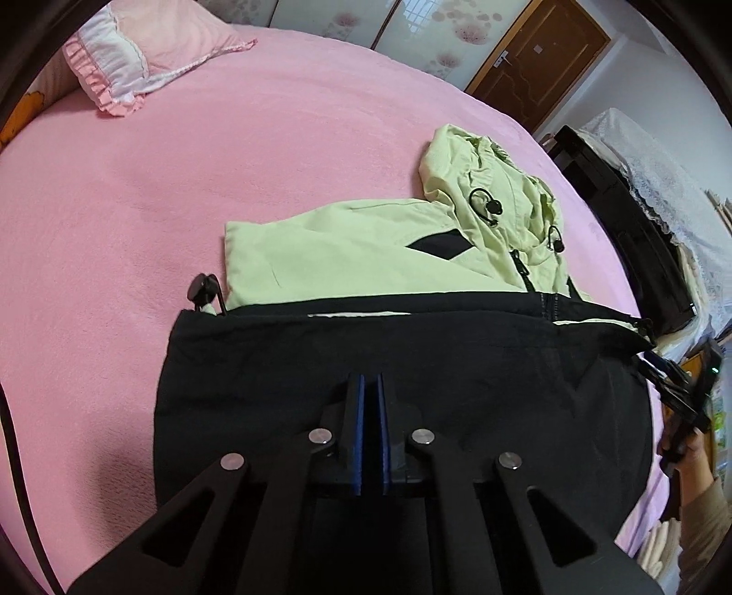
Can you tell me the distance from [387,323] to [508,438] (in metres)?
0.10

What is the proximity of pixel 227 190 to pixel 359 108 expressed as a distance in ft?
0.96

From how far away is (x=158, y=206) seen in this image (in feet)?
0.51

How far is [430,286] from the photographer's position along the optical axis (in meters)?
0.18

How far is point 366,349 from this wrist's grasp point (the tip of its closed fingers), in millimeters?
19

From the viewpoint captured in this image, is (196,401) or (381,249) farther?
(381,249)

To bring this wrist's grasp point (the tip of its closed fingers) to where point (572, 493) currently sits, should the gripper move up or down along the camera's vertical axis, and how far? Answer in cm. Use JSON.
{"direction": "down", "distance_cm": 10.2}

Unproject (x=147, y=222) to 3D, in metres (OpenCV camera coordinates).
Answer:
(-0.152, -0.062, 0.147)

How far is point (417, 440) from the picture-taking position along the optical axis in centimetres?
7.2

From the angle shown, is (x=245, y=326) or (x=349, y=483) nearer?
(x=349, y=483)

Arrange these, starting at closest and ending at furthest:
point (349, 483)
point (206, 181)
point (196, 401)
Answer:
point (349, 483) → point (196, 401) → point (206, 181)

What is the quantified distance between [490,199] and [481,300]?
0.13 metres

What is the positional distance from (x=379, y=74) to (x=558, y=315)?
74.3 centimetres

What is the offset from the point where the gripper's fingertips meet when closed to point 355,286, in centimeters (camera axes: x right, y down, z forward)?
(-0.5, -4.9, 3.5)

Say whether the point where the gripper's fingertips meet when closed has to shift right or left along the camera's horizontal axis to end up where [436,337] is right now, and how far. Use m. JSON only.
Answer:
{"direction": "right", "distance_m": 0.043}

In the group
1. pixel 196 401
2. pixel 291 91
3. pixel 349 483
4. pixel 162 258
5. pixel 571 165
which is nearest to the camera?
pixel 349 483

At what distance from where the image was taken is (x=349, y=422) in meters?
0.08

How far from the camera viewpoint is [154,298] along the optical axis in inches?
5.10

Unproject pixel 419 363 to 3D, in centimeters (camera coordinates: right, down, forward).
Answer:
(3.1, 2.9, 15.0)

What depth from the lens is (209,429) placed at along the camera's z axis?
0.10 m

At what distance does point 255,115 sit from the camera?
0.25 meters

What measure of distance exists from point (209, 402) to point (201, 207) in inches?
5.55

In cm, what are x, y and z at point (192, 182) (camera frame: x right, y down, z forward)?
(-13.6, -10.2, 17.7)

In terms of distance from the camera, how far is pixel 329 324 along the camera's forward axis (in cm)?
14.1

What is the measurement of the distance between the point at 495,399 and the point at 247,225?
0.625ft

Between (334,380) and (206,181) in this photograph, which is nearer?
(334,380)

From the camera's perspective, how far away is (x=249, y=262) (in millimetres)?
151
